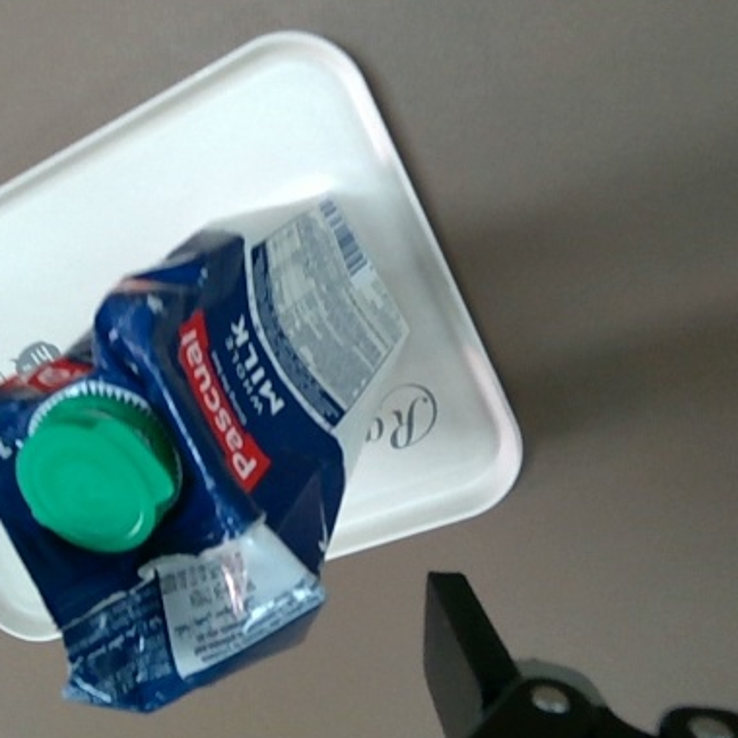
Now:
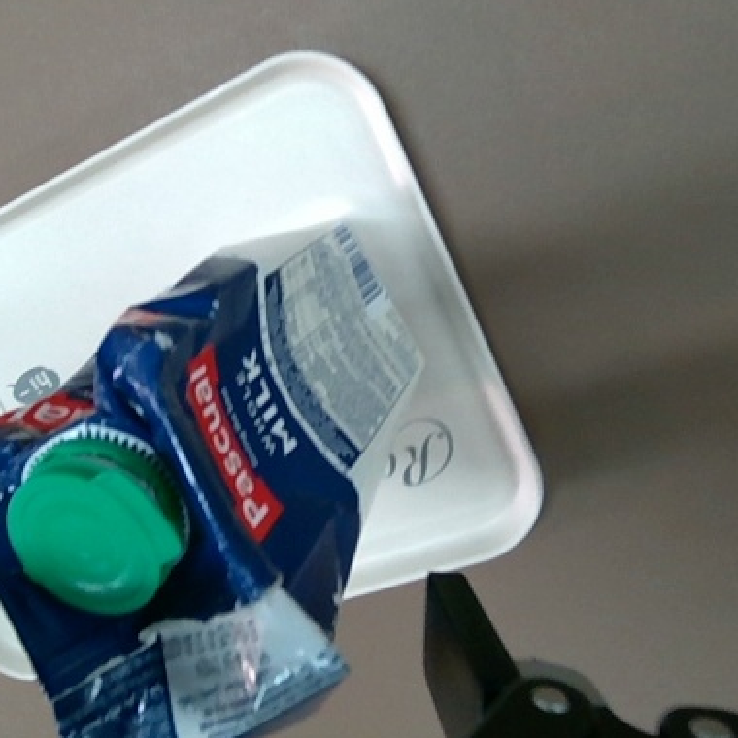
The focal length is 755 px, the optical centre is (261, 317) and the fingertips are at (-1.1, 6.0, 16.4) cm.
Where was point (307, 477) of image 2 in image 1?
[293, 434]
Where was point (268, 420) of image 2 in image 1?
[257, 382]
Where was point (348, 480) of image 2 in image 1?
[333, 437]
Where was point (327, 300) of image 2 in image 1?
[312, 270]
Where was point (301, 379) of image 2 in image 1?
[288, 345]
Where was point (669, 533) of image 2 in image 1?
[643, 487]
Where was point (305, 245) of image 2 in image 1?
[291, 218]
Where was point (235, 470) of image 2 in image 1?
[225, 427]
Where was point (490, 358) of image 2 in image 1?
[471, 325]
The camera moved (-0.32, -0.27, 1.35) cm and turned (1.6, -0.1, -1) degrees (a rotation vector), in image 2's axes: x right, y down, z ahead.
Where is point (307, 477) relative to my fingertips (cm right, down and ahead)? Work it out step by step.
Match in image 1: (293, 434)
Lens distortion: small
Corrected for the turn = (293, 434) rotated by (-1.6, 0.1, 1) degrees = (292, 456)
Disparity in y = 456 - 477 = -21 px
Pixels from centre = 456 - 317 = 139 px
Depth = (focal length * move down - pixels from centre * move ahead) / disparity = (755 * (-0.27) - 139 * 1.35) / (-21) = (-203.85 - 187.65) / (-21) = -391.5 / (-21) = 18.6 cm
Right of the camera = (x - centre x) * depth / focal length = (307 - 261) * 18.6 / 755 = 1.1 cm
Down from the camera = (y - centre y) * depth / focal length = (477 - 317) * 18.6 / 755 = 3.9 cm
From the fingertips = (right, down, depth) - fingertips = (1.1, 3.9, 18.6) - (-1.1, 6.0, 16.4) = (2.2, -2.1, 2.2) cm
Between the fingers? no
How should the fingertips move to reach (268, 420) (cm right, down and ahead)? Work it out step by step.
Match in image 1: (257, 382)
Lens distortion: small
Corrected for the turn = (257, 382) rotated by (-1.6, 0.1, 1) degrees = (257, 403)
Disparity in y = 403 - 420 = -17 px
Pixels from centre = 403 - 317 = 86 px
Depth = (focal length * move down - pixels from centre * move ahead) / disparity = (755 * (-0.27) - 86 * 1.35) / (-17) = (-203.85 - 116.1) / (-17) = -319.95 / (-17) = 18.8 cm
Right of the camera = (x - centre x) * depth / focal length = (268 - 261) * 18.8 / 755 = 0.2 cm
Down from the camera = (y - centre y) * depth / focal length = (420 - 317) * 18.8 / 755 = 2.6 cm
From the fingertips = (right, down, depth) - fingertips = (0.2, 2.6, 18.8) - (-1.1, 6.0, 16.4) = (1.3, -3.4, 2.4) cm
Between the fingers? no
